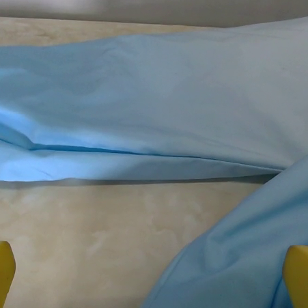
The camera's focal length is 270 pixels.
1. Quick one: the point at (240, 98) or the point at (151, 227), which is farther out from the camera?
The point at (240, 98).
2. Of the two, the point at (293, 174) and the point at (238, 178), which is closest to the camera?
The point at (293, 174).
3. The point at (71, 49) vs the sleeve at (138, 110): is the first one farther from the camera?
Yes.
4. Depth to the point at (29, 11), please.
37.9 centimeters.
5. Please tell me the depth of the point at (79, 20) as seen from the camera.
36.1 centimeters.
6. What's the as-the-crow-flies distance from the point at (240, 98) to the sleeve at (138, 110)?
9.0 centimeters.
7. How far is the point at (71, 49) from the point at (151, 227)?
19.3 centimeters.
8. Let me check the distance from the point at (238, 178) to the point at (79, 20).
29.9 centimeters.
